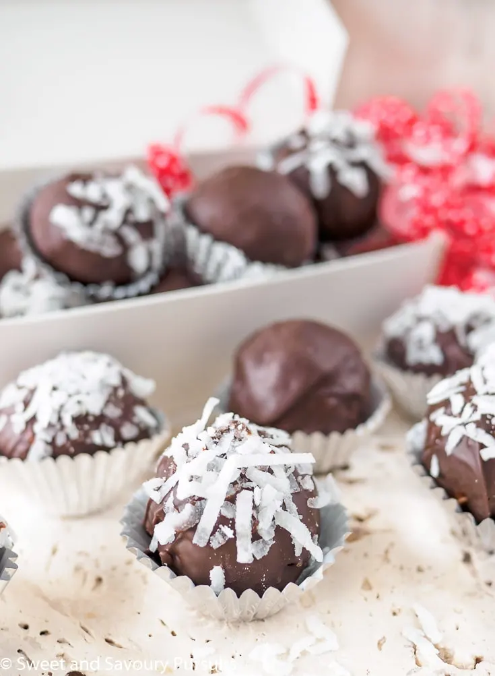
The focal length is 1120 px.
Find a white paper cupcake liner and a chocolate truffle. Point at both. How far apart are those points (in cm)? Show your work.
White paper cupcake liner: at (228, 597), depth ≈ 20.5 cm
Chocolate truffle: at (234, 506), depth ≈ 20.4 cm
Difference across the image ≈ 1.7 cm
Depth difference = 20.5 - 20.4 = 0.1 cm
Straight-line distance = sqrt(difference across the image^2 + depth difference^2) = sqrt(1.7^2 + 0.1^2) = 1.7 cm
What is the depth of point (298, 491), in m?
0.211
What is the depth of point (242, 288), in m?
0.276
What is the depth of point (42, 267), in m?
0.273
